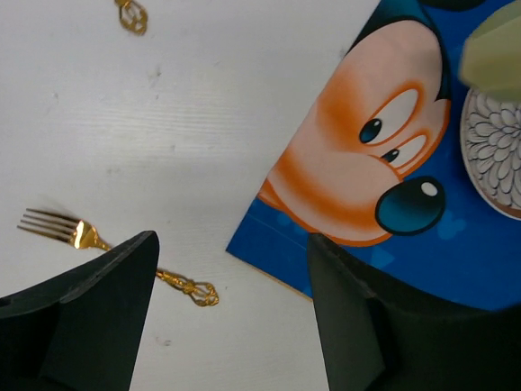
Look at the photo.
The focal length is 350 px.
Question: Which of the image's two halves, right or left, should you print if you want the gold fork @ 72,231 out of the print?
Answer: right

Question: After a quarter turn to the right, which edge would the flower-patterned plate @ 498,130 be closer to, the bottom or top?
Answer: bottom

